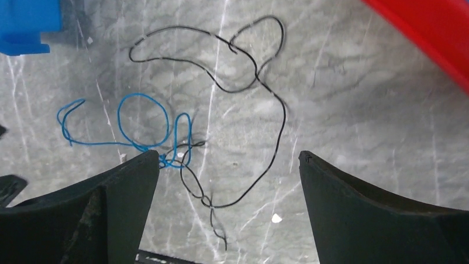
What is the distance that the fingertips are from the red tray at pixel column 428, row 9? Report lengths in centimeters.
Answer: 11.8 cm
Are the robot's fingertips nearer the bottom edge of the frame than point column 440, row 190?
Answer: no
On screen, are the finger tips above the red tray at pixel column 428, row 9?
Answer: no
